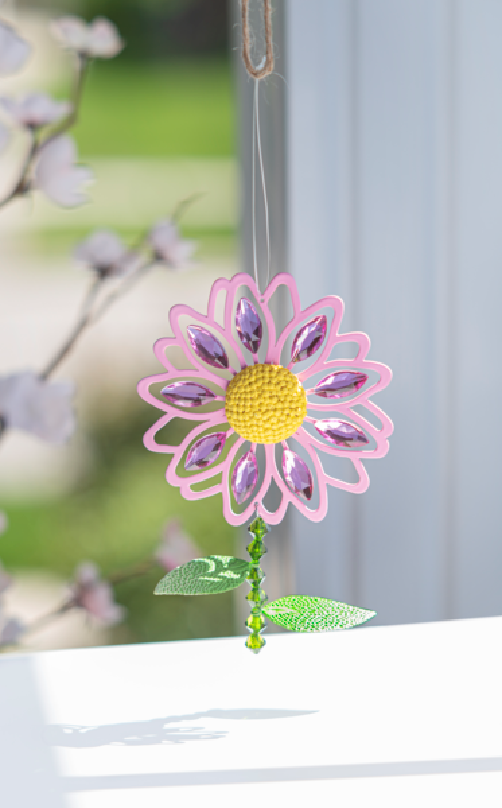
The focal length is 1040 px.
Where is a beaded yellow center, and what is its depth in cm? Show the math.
Pixel: (265, 403)
Edge pixels: (226, 399), (306, 408)
Size in pixels = √((306 − 226)² + (408 − 399)²) = 81 px
True size ≈ 3.4 cm
Depth = focal length × true size / size in pixels = 1040 × 3.4 / 81 = 43.7 cm
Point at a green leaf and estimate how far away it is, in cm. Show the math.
Pixel: (315, 614)
Edge pixels: (264, 612), (373, 616)
Size in pixels = √((373 − 264)² + (616 − 612)²) = 109 px
True size ≈ 4.8 cm
Depth = focal length × true size / size in pixels = 1040 × 4.8 / 109 = 45.8 cm
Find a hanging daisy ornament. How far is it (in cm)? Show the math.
Pixel: (264, 430)
Edge pixels: (245, 274), (264, 643)
Size in pixels = √((264 − 245)² + (643 − 274)²) = 369 px
True size ≈ 16.3 cm
Depth = focal length × true size / size in pixels = 1040 × 16.3 / 369 = 45.9 cm
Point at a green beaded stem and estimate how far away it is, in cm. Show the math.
Pixel: (256, 586)
Edge pixels: (255, 652), (257, 516)
Size in pixels = √((257 − 255)² + (652 − 516)²) = 136 px
True size ≈ 6.0 cm
Depth = focal length × true size / size in pixels = 1040 × 6.0 / 136 = 45.9 cm
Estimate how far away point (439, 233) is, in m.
0.66
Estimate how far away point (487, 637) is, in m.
0.54
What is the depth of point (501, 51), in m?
0.65
